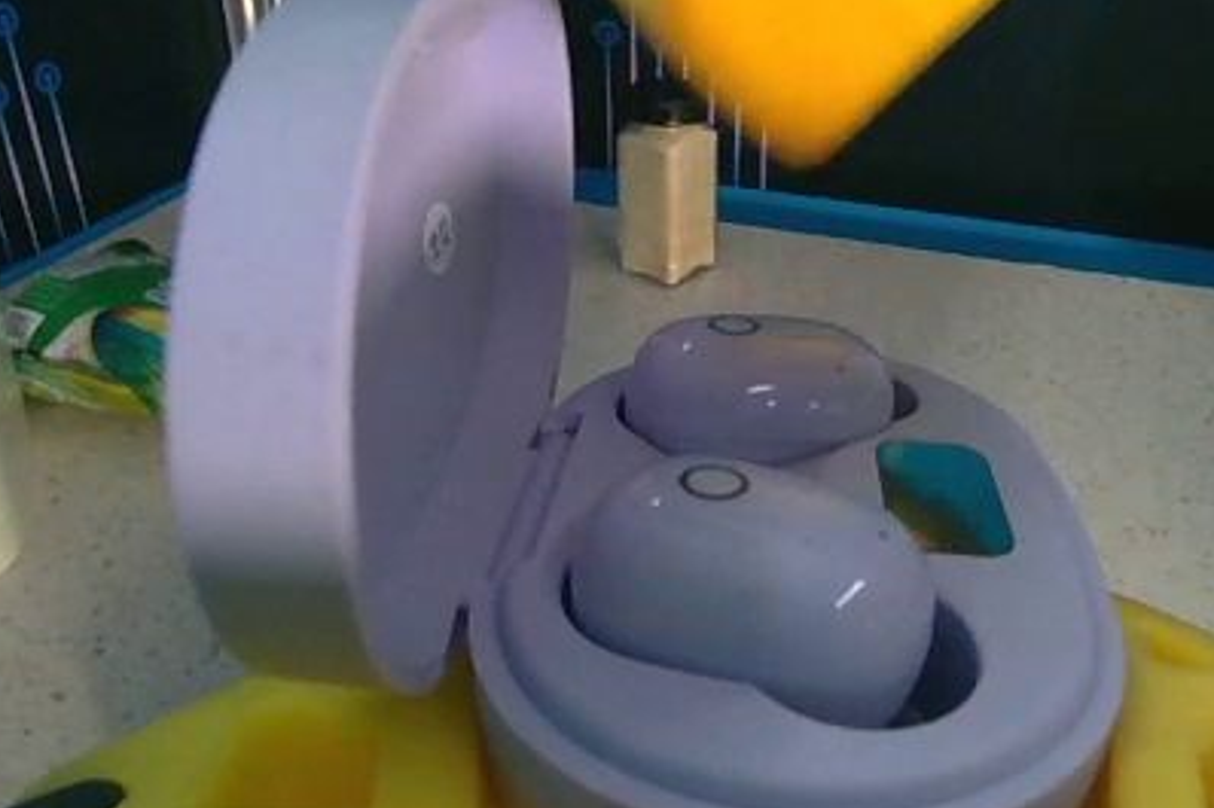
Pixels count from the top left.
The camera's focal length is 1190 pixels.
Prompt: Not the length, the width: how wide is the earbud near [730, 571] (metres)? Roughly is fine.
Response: 0.01 metres

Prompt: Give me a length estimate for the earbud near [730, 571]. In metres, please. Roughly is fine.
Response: 0.02 metres

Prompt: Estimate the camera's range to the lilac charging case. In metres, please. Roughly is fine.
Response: 0.06 metres

